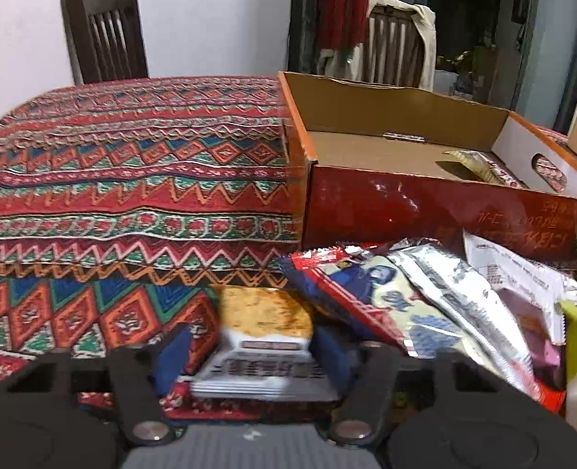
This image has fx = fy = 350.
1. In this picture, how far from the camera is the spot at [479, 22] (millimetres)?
The spot at [479, 22] sits about 2880 millimetres away.
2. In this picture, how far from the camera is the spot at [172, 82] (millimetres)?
The spot at [172, 82] sits about 548 millimetres away.
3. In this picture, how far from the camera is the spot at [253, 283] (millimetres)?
The spot at [253, 283] sits about 206 millimetres away.
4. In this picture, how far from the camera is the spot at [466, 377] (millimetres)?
The spot at [466, 377] sits about 82 millimetres away.
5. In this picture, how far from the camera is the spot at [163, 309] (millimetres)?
The spot at [163, 309] sits about 184 millimetres away.
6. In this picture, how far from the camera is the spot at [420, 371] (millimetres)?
The spot at [420, 371] sits about 87 millimetres away.
